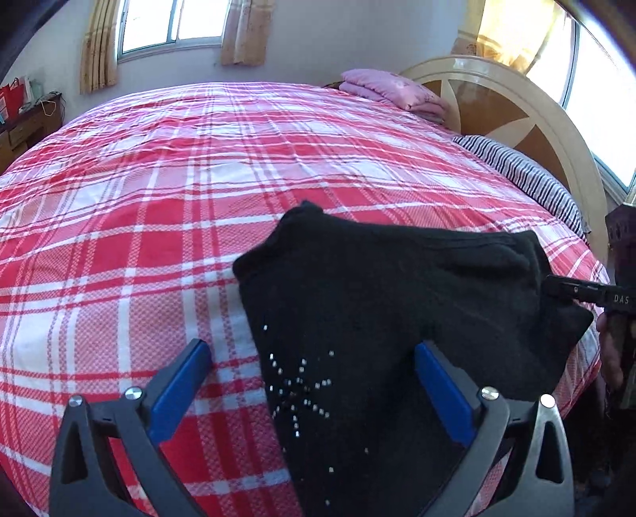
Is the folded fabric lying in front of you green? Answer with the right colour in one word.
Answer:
Black
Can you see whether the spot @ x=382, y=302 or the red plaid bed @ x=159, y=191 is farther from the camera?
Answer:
red plaid bed
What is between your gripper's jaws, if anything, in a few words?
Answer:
Nothing is gripped
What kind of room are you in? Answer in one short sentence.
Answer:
You are in a bedroom.
